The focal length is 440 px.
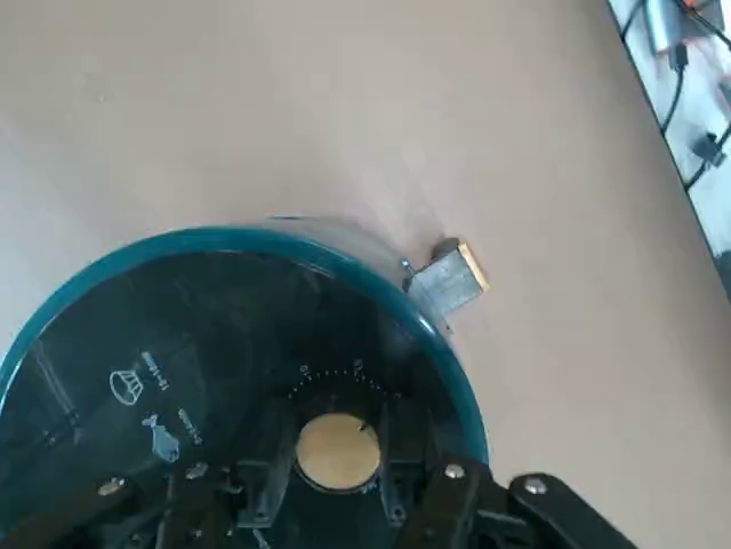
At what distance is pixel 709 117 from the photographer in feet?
1.35

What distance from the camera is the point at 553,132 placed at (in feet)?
1.36

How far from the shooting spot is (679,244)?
42.1 centimetres

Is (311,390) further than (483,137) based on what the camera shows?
No

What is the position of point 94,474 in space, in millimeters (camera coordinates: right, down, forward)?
(-113, 80, 179)

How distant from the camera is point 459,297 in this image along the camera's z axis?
297 mm

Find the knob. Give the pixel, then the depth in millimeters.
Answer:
[339,456], 154 millimeters

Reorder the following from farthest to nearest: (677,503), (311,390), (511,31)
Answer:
(677,503), (511,31), (311,390)

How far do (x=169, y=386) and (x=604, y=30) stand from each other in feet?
1.52

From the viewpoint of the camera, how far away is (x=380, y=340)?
170mm

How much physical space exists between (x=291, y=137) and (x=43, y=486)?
331mm

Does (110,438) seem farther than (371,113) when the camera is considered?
No

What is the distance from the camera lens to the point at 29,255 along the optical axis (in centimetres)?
43.8

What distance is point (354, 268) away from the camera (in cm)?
17.0

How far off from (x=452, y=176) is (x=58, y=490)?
366mm

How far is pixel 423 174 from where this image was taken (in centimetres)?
42.0

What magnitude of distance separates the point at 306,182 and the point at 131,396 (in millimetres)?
287

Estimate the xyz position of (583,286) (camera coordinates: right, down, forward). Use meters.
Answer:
(0.208, 0.007, 0.427)
